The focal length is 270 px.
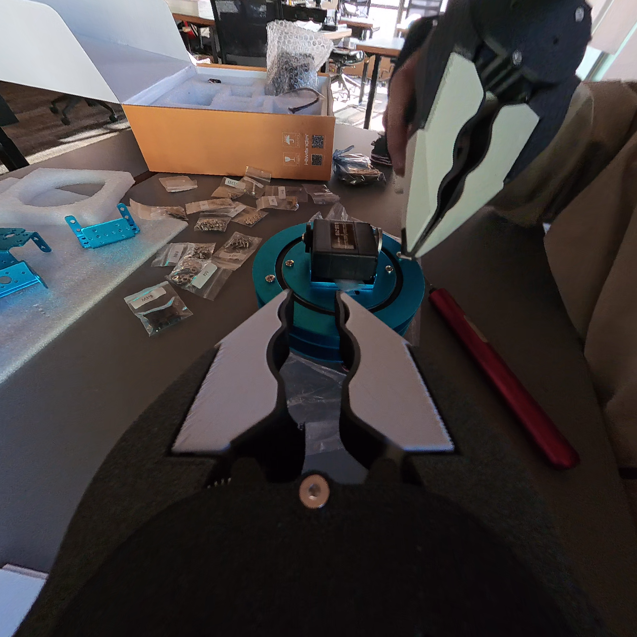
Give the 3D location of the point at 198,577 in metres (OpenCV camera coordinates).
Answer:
(-0.018, 0.040, 0.041)

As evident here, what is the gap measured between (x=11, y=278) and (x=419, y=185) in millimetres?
347

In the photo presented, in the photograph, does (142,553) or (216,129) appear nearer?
(142,553)

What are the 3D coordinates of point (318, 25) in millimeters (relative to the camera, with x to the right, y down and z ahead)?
(-4, -2172, 1982)

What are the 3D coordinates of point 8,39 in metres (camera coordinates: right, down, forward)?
(-0.359, -0.323, 0.310)

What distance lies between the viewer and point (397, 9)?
4.386 meters

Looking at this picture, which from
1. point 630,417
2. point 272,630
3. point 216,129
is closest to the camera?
point 272,630

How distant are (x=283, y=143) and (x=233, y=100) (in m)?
0.166

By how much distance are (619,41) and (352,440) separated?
512.6 cm

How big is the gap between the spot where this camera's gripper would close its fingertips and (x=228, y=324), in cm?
12.4

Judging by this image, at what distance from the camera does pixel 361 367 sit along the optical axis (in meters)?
0.086

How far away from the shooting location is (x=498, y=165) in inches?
5.98

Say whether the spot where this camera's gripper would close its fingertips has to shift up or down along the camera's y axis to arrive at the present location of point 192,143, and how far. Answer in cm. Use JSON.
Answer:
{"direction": "up", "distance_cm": 24.1}

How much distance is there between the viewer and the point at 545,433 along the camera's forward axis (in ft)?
0.607

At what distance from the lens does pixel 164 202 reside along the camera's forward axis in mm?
365

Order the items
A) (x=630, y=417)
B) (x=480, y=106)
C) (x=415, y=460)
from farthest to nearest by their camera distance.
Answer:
(x=630, y=417), (x=480, y=106), (x=415, y=460)

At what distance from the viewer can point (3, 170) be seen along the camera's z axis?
1.867 metres

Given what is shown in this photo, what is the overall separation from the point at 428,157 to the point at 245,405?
154 mm

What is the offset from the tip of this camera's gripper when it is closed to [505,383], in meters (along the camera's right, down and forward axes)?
(0.145, 0.065, 0.055)

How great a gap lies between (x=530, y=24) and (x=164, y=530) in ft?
0.828

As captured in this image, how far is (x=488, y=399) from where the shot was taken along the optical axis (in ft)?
0.702

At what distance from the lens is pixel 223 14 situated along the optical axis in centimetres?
163.0

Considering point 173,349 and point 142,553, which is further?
point 173,349

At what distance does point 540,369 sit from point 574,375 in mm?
29

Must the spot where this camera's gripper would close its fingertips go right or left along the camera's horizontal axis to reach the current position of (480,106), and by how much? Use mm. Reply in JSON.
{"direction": "right", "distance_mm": 88}

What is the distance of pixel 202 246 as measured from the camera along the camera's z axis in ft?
1.012

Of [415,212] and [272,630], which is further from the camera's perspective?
[415,212]
